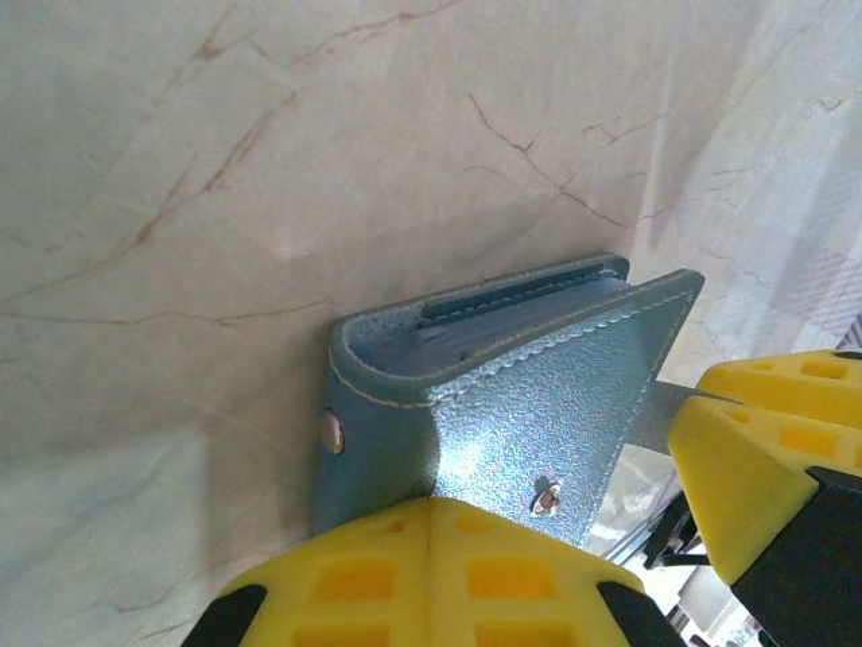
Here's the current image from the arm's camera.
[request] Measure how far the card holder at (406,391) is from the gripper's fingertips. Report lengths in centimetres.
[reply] 3.8 cm
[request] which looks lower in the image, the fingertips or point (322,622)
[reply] point (322,622)
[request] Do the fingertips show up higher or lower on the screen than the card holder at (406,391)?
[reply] lower
